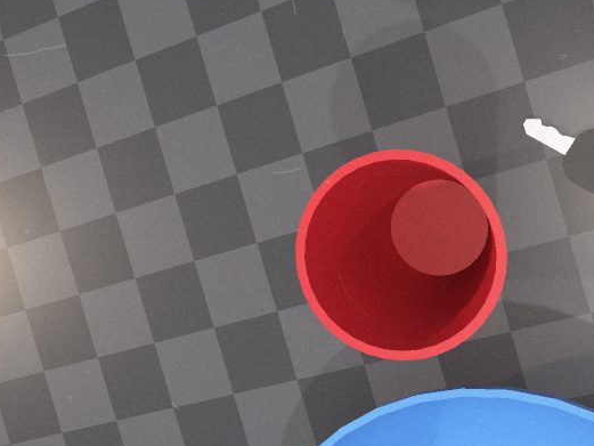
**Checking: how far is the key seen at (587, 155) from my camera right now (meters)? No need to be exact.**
0.34

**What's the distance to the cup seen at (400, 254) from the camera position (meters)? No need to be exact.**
0.36

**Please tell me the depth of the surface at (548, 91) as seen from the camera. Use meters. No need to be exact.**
0.34

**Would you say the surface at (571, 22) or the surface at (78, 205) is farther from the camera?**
surface at (78, 205)

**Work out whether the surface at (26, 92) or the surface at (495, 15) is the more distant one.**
surface at (26, 92)

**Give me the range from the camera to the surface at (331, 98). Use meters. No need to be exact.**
0.37

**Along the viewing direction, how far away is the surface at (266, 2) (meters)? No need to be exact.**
0.37

